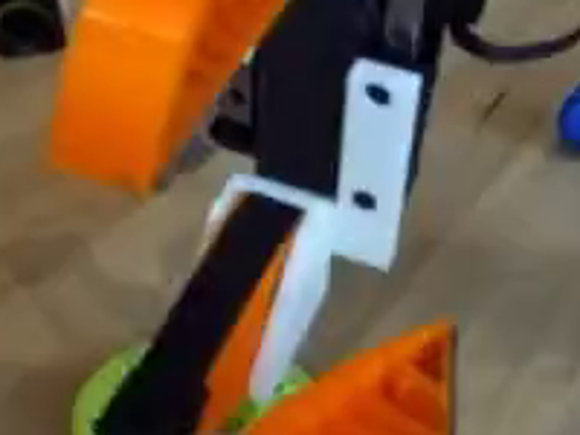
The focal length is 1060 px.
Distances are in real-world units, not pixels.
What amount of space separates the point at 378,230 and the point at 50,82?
1.238ft

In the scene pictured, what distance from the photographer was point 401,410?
0.145 m

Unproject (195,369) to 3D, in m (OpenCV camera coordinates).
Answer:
(-0.024, 0.039, 0.273)

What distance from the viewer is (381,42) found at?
0.939 feet

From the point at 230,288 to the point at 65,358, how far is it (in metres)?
0.176

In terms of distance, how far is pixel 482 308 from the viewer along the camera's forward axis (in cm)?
48.7

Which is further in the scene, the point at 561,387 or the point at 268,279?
the point at 561,387

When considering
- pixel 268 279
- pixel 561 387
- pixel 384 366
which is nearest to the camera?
pixel 384 366

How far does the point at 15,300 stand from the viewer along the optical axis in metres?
0.471

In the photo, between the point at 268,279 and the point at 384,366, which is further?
the point at 268,279

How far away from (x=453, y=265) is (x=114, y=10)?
1.140ft

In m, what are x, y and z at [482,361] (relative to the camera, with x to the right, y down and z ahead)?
(0.084, 0.063, 0.453)

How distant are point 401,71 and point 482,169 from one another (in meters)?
0.326

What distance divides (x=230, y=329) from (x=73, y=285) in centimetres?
21.8

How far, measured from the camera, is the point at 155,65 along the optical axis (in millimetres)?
191

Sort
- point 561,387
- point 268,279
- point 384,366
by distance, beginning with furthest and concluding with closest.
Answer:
point 561,387, point 268,279, point 384,366

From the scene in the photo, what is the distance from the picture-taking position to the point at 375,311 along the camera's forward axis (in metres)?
0.479

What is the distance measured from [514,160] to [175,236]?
0.211 m

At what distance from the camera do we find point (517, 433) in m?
0.413

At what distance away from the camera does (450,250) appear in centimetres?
52.7

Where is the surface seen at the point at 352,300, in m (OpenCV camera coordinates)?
(0.029, 0.038, 0.485)

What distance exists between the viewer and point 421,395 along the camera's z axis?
0.489 feet
